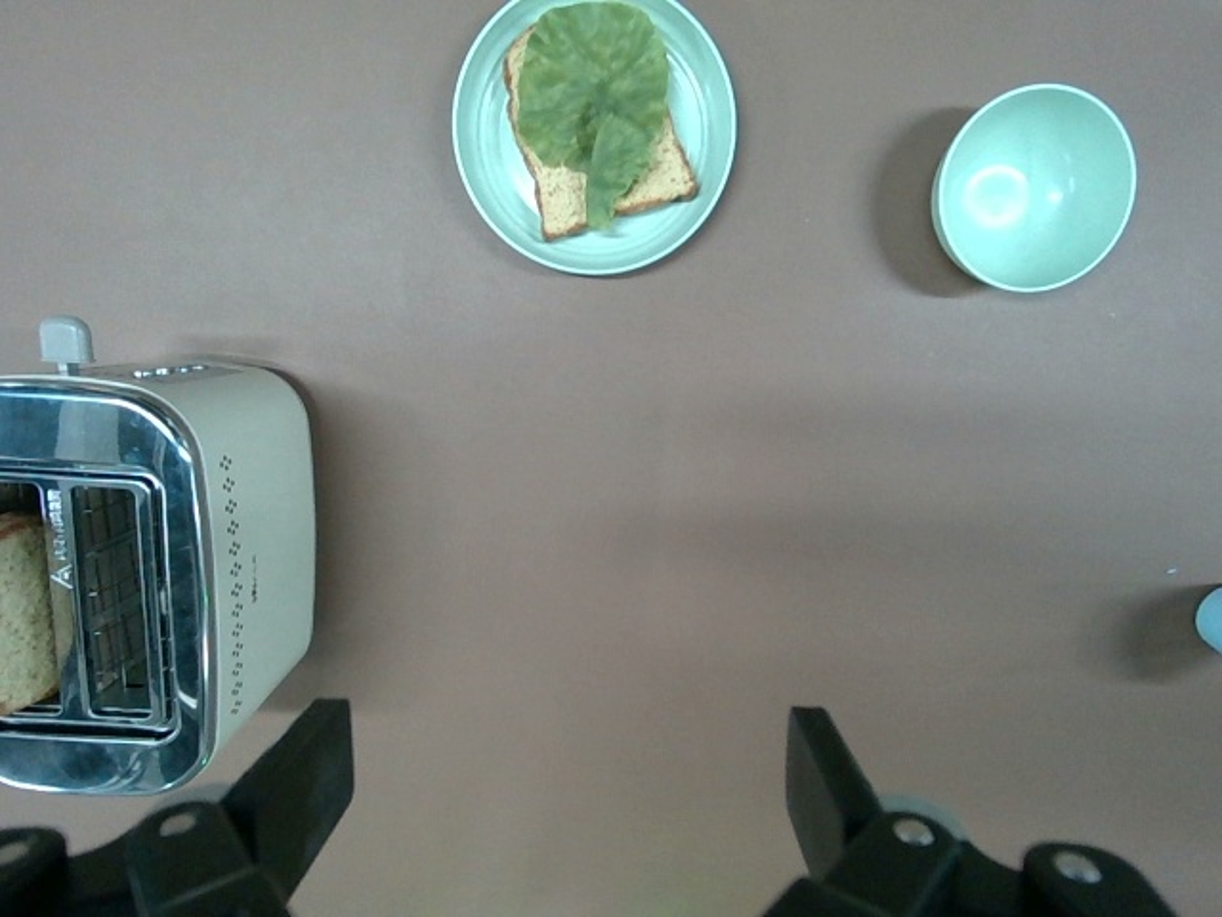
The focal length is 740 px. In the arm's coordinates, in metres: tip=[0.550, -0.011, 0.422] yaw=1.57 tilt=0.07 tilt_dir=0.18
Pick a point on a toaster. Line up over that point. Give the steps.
Toaster: pixel (155, 572)
Where the gripper would land: (597, 461)
Error right in the picture ≈ -0.248 m
Error up in the picture ≈ -0.031 m
Picture right, in the arm's axes = (cos(yaw), sin(yaw)) = (cos(1.57), sin(1.57)) = (0.001, 1.000)
Picture up, in the arm's axes = (-sin(yaw), cos(yaw)) = (-1.000, 0.001)
Move = error right × picture right + error up × picture up = -0.248 × (0.001, 1.000) + (-0.031) × (-1.000, 0.001) = (0.031, -0.248) m
New position = tip + move = (0.550, -0.011) + (0.031, -0.248) = (0.581, -0.259) m
Distance to move = √(0.031² + (-0.248)²) = 0.250 m
Lined up to begin with (within 0.02 m)? 0.250 ≥ 0.02, so no
